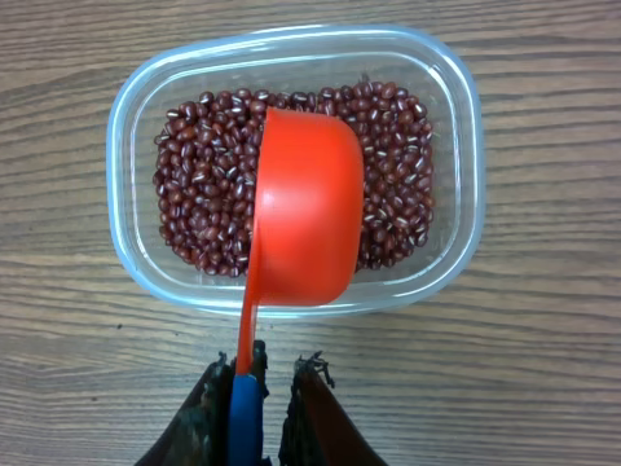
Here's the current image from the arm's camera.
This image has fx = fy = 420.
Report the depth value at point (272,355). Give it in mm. Approx. 251 mm
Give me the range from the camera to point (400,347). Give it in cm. Approx. 24.6 cm
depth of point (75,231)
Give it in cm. Approx. 25.7 cm
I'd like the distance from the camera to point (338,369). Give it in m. Approx. 0.249 m
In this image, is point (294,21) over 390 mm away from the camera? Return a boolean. False
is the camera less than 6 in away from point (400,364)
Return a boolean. False
